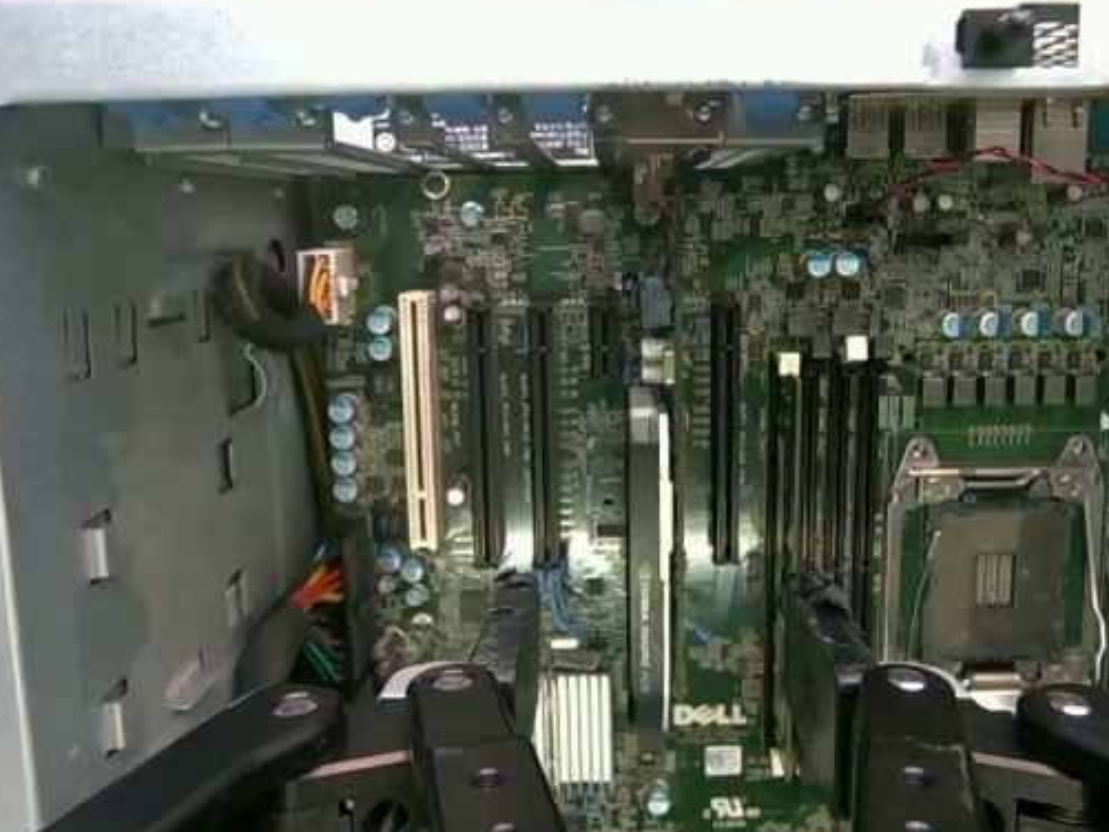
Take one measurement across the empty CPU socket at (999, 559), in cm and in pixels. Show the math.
True size ≈ 7.3 cm
Endpoints: (886, 559), (1090, 559)
Size in pixels = 1090 - 886 = 204 px
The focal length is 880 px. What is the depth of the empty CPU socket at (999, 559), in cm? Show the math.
Distance = focal length · true size / size in pixels = 880 · 7.3 / 204 = 31.5 cm
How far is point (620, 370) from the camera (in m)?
0.29
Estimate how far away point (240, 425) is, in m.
0.25
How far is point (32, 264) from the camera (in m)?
0.16
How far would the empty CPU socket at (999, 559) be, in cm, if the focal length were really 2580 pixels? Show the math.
Distance = focal length · true size / size in pixels = 2580 · 7.3 / 204 = 92.3 cm
